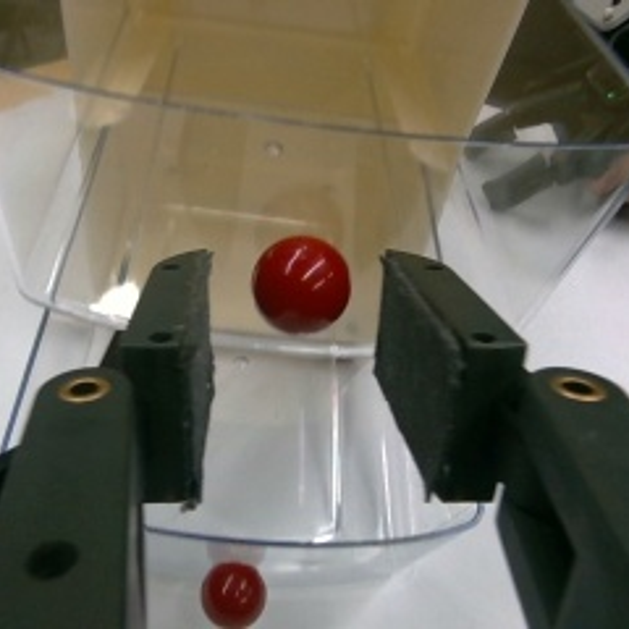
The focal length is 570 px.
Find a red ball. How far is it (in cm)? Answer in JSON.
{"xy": [231, 583], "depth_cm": 14.8}
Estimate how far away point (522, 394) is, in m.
0.07
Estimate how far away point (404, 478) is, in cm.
22.1
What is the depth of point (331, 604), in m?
0.18
